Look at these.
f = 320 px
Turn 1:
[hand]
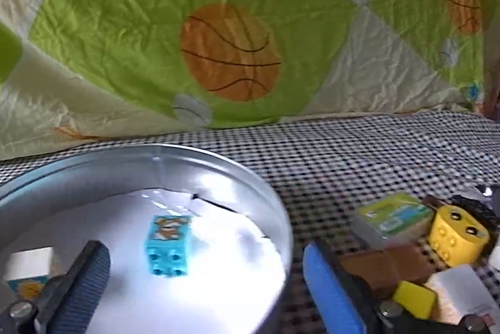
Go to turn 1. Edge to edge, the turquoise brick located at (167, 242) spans 3.4 centimetres.
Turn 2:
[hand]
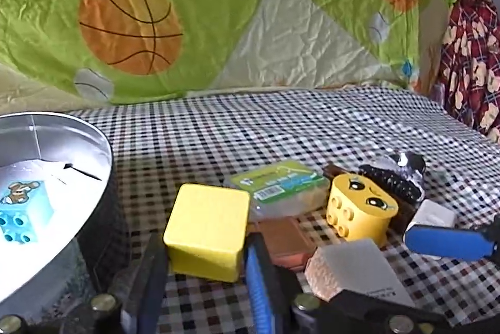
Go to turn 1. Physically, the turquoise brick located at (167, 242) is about 5.3 centimetres in length.
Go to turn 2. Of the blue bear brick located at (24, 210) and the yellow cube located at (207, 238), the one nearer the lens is the yellow cube.
